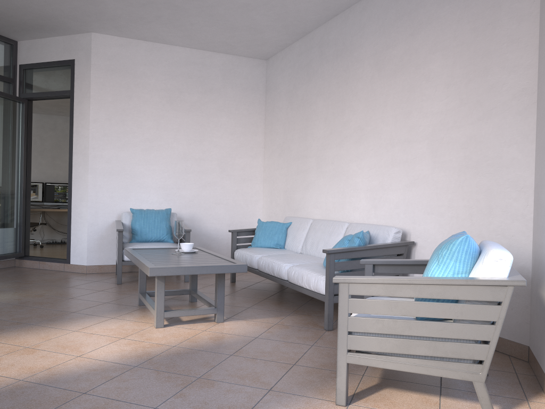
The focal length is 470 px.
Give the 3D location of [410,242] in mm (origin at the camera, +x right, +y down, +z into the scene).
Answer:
(1090, 297, 3741)

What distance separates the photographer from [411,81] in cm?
389

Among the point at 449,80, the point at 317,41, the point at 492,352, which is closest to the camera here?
the point at 492,352

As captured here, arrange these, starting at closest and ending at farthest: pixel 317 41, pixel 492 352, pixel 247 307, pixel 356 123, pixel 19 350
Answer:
1. pixel 492 352
2. pixel 19 350
3. pixel 247 307
4. pixel 356 123
5. pixel 317 41

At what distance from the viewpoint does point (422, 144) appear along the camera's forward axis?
375 centimetres

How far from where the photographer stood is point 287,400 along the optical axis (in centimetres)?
224

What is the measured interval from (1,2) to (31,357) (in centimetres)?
388

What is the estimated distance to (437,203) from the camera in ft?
11.8

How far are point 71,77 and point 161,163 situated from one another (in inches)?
58.5

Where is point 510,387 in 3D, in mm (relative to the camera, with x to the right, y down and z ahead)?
(1248, 961, 2473)

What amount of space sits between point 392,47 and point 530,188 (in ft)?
6.07

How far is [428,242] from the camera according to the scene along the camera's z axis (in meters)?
3.67

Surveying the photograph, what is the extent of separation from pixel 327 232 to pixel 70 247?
325cm

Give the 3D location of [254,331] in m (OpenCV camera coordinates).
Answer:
(-0.13, 0.91, 3.40)

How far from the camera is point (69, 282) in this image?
5101 millimetres

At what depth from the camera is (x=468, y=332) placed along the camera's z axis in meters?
2.01

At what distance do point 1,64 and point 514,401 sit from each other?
641cm

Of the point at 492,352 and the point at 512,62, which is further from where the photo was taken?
the point at 512,62

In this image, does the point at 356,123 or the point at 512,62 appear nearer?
the point at 512,62

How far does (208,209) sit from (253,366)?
380cm

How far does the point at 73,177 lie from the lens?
5.76 m

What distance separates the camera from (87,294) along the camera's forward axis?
14.8 ft
